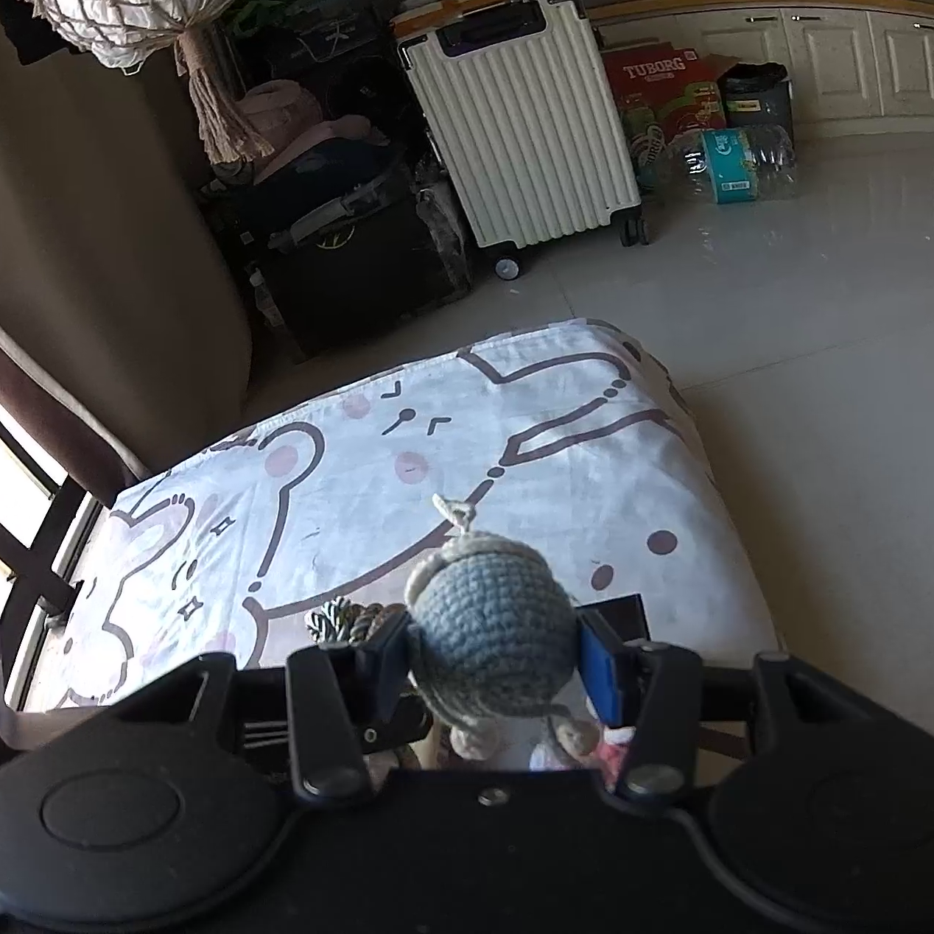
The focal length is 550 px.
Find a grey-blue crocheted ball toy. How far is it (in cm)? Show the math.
Location: (493, 633)
Endpoints: (410, 631), (575, 618)
Apparent size = sqrt((575 - 410)**2 + (631 - 618)**2) = 166 px
Physical size ~ 3.9 cm
Depth = focal length * physical size / apparent size = 550 * 3.9 / 166 = 12.9 cm
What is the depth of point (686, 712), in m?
0.070
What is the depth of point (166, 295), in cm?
82.0
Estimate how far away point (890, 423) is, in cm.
52.1
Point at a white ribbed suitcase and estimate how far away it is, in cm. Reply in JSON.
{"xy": [509, 84], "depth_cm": 77.5}
